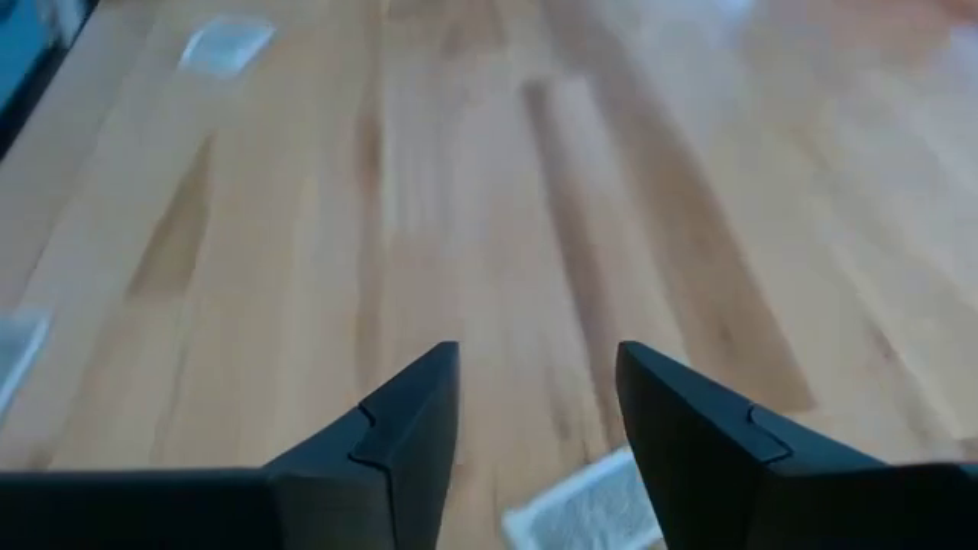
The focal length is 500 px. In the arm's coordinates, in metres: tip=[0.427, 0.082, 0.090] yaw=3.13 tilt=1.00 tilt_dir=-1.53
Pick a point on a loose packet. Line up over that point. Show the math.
Loose packet: at (589, 512)
Spot straight below the gripper: (549, 475)
Gap right in the image: about 0.013 m
Gap up in the image: about -0.013 m
Image right, in the arm's axes = (cos(yaw), sin(yaw)) = (cos(3.13), sin(3.13)) = (-1.000, 0.012)
Image up, in the arm's axes = (-sin(yaw), cos(yaw)) = (-0.012, -1.000)
Move = gap right * image right + gap up * image up = 0.013 * (-1.000, 0.012) + (-0.013) * (-0.012, -1.000) = (-0.013, 0.013) m
New position = tip + move = (0.427, 0.082) + (-0.013, 0.013) = (0.414, 0.095) m
Length of the move = sqrt((-0.013)^2 + 0.013^2) = 0.018 m
Lined up already (within 0.02 m)? 0.018 < 0.02, so yes
